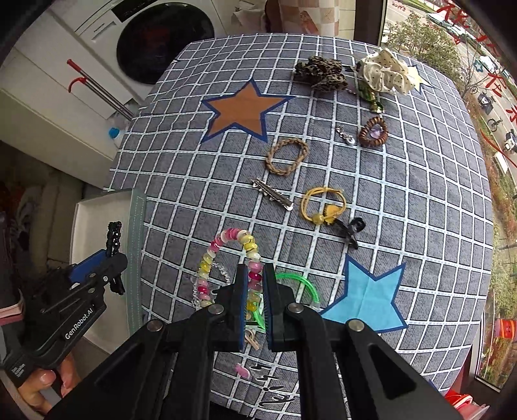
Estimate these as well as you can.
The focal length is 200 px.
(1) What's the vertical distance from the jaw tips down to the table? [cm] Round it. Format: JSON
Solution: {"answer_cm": 11}
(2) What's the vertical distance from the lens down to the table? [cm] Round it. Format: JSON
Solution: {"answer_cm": 24}
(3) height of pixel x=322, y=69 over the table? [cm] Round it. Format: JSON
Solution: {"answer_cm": 4}
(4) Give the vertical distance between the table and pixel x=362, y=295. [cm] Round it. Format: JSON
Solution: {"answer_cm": 0}
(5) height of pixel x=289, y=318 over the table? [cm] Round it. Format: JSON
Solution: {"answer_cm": 16}
